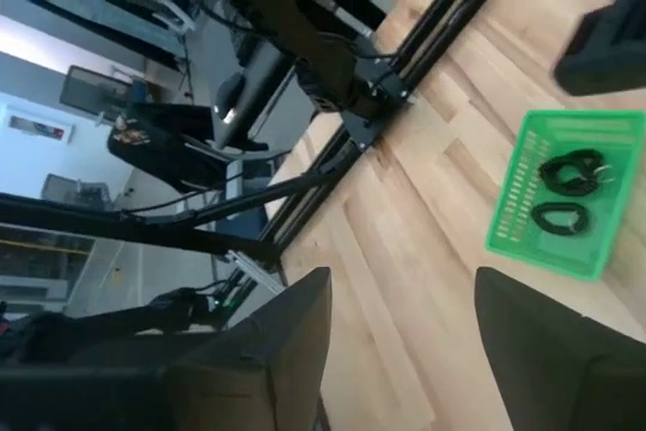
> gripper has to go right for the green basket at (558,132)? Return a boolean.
True
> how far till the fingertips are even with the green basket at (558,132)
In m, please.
0.317 metres.
